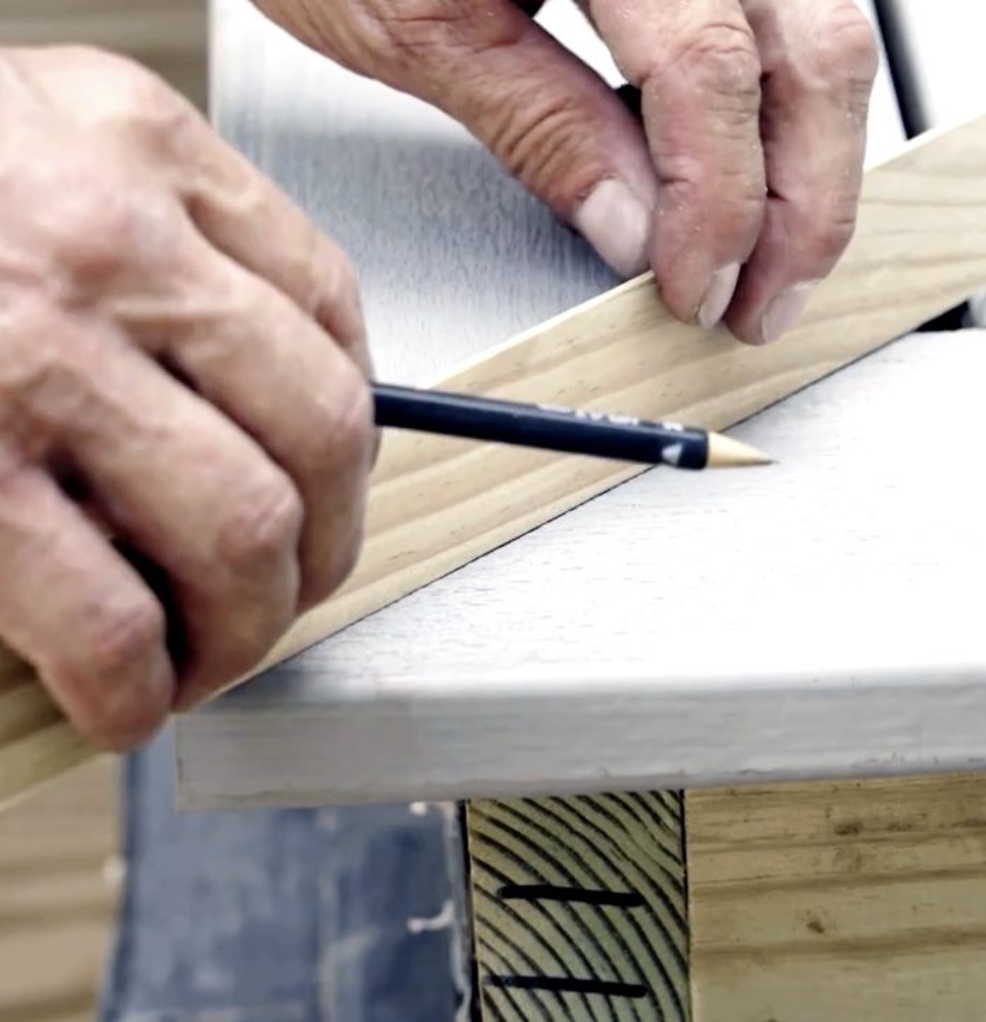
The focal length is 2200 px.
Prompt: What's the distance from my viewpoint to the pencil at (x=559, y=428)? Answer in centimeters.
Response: 44.0 centimeters

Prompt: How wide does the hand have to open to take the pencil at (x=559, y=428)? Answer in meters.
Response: 0.008 meters

